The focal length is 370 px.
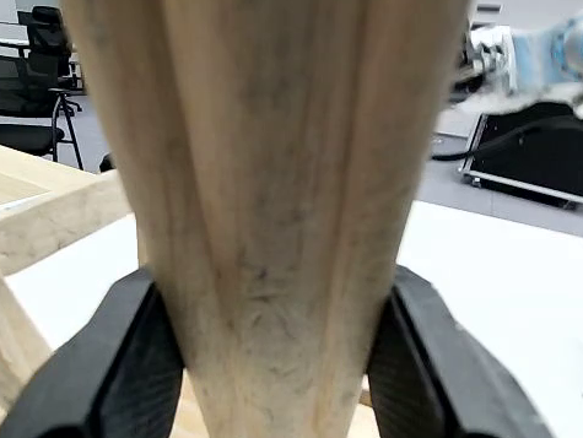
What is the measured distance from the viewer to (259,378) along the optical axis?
78mm

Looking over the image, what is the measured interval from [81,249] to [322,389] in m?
0.383

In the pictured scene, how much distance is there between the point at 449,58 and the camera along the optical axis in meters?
0.049

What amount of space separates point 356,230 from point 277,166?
1.6 cm

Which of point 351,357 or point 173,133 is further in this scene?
point 351,357

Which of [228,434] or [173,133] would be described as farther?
[228,434]

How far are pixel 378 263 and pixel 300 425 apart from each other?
0.168ft

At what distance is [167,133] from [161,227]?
0.052 ft

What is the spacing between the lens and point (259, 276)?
63 mm

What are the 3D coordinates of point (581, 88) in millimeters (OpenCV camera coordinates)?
(236, -106, 324)

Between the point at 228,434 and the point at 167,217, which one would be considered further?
the point at 228,434

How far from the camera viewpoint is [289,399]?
8.3 centimetres

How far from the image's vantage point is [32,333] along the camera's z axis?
147mm

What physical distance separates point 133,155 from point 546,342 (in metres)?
0.428

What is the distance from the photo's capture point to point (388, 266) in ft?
0.214

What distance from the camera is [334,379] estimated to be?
3.18 inches

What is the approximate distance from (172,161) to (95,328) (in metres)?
0.032

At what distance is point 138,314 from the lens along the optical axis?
64 millimetres

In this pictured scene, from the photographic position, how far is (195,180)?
56mm

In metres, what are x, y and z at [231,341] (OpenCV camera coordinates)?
(-0.012, 0.025, 0.073)

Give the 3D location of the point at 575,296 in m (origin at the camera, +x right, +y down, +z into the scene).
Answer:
(0.333, 0.092, 0.460)
